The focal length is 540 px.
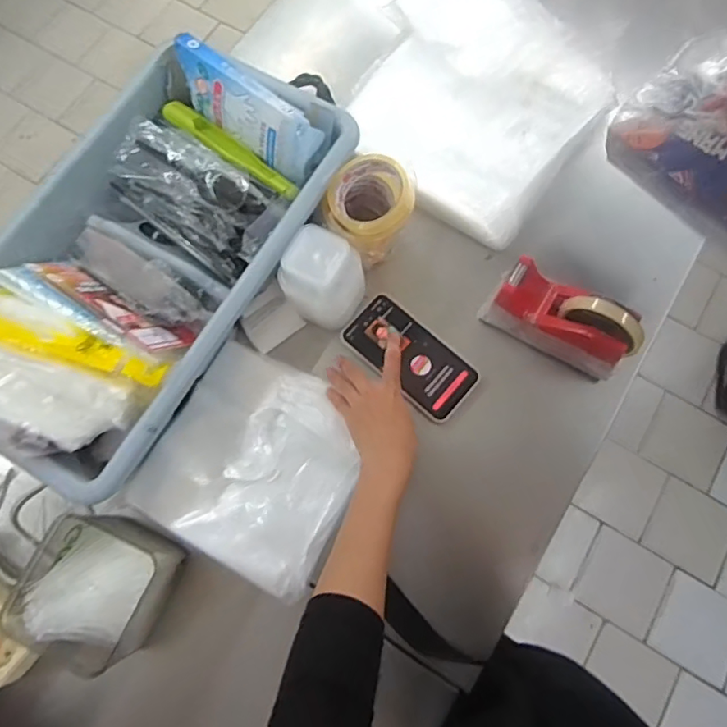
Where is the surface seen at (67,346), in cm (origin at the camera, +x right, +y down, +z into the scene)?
(-28.3, -1.7, 53.5)

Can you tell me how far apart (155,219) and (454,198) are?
0.370m

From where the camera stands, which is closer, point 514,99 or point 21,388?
point 21,388

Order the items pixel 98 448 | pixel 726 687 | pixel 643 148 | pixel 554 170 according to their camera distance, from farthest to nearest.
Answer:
pixel 726 687
pixel 554 170
pixel 98 448
pixel 643 148

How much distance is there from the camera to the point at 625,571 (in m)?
1.374

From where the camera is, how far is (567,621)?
1340 millimetres

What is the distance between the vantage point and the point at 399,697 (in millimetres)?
543

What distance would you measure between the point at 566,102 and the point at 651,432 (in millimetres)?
1055

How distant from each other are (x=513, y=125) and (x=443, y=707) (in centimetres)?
68.6

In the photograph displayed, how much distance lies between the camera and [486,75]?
0.710 metres

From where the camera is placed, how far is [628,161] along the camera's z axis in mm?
517

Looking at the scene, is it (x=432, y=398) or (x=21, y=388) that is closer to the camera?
(x=21, y=388)

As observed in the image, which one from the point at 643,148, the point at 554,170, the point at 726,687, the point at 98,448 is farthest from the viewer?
the point at 726,687

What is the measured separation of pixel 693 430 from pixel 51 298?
4.935 feet

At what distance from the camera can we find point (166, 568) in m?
0.527

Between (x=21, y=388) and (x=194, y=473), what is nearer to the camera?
(x=21, y=388)

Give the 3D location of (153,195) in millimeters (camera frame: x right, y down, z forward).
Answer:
(-259, -209, 674)

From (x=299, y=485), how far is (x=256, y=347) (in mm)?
164

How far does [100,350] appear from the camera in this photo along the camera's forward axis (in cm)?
55.5

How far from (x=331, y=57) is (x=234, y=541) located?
0.666 m

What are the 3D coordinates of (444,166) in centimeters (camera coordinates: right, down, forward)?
(10.6, -25.8, 68.8)

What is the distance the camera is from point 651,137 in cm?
48.7

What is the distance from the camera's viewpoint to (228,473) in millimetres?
606
